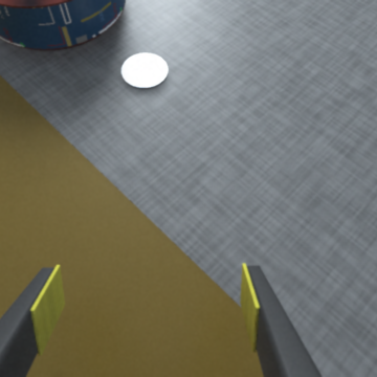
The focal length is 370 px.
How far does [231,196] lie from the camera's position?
0.17 meters

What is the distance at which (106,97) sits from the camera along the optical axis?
0.20 m

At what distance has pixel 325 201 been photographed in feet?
0.56

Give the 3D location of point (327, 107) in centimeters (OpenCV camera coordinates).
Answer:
(7.2, -4.2, 19.5)

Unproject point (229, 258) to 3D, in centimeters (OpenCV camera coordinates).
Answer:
(1.7, 2.9, 15.6)

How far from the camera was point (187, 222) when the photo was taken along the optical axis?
16.3 centimetres

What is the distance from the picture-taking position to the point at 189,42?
0.709 feet

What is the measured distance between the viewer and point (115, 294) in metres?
0.15

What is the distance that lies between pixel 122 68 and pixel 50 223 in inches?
3.68

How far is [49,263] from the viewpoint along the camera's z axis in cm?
15.4

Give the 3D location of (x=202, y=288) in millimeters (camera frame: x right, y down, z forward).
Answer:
(6, 40, 150)

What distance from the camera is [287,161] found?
7.04 inches

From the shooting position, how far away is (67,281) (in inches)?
5.92
